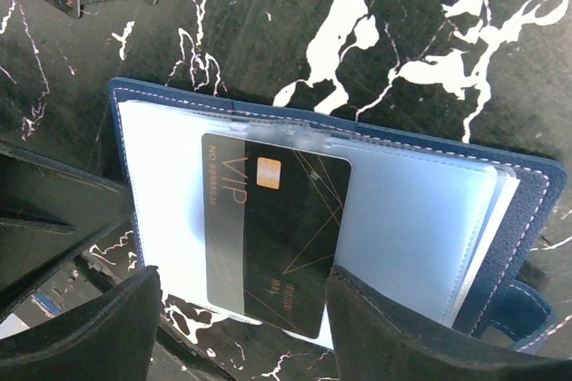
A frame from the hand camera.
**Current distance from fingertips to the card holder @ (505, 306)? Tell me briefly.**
It's 90 mm.

